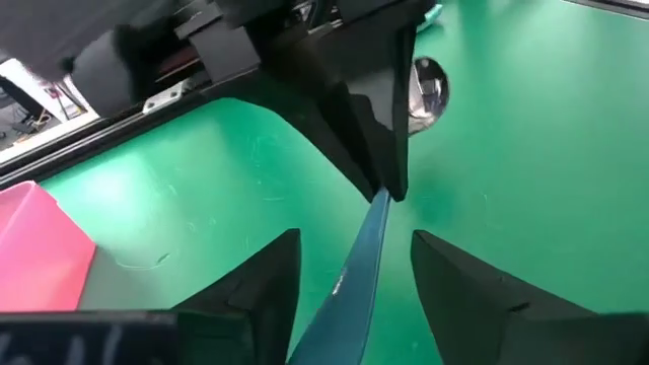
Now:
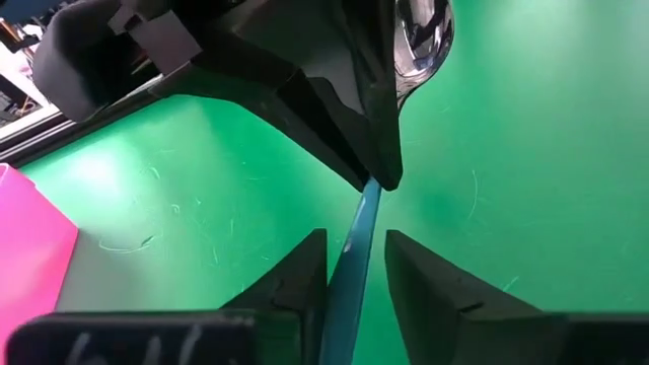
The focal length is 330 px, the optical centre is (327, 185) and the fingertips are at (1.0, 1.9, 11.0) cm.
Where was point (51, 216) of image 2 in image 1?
[70, 232]
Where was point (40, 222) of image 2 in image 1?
[60, 238]
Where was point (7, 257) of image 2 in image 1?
[29, 272]
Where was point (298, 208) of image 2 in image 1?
[312, 228]
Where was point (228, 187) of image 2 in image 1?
[243, 206]
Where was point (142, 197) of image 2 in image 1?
[158, 214]
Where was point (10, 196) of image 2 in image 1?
[34, 212]
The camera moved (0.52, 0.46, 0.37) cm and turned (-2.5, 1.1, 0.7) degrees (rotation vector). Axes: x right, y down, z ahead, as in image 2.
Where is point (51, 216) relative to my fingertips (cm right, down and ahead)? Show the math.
Same point in image 1: (70, 232)
Lens distortion: small
Without the rotation = (70, 232) rotated by (2.5, -1.1, -0.7) degrees = (62, 221)
Parallax in x = 62 - 51 = 11 px
Pixels from centre = 62 - 327 = -265 px
Depth = (focal length × move right - pixels from centre × move ahead) / parallax = (330 × 0.52 - (-265) × 0.37) / 11 = (171.6 - (-98.05)) / 11 = 269.65 / 11 = 24.5 cm
Right of the camera ≈ -20.8 cm
Down from the camera ≈ 2.3 cm
From the fingertips = (right, down, depth) - fingertips = (-20.8, 2.3, 24.5) - (1.0, 1.9, 11.0) = (-21.8, 0.4, 13.5) cm
Is that point where the fingertips would close? no
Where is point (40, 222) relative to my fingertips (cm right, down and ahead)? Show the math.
Same point in image 1: (60, 238)
Lens distortion: small
Without the rotation = (60, 238) rotated by (2.5, -1.1, -0.7) degrees = (52, 227)
Parallax in x = 52 - 40 = 12 px
Pixels from centre = 52 - 327 = -275 px
Depth = (focal length × move right - pixels from centre × move ahead) / parallax = (330 × 0.52 - (-275) × 0.37) / 12 = (171.6 - (-101.75)) / 12 = 273.35 / 12 = 22.8 cm
Right of the camera ≈ -20.2 cm
Down from the camera ≈ 2.6 cm
From the fingertips = (right, down, depth) - fingertips = (-20.2, 2.6, 22.8) - (1.0, 1.9, 11.0) = (-21.2, 0.7, 11.8) cm
Is that point where the fingertips would close? no
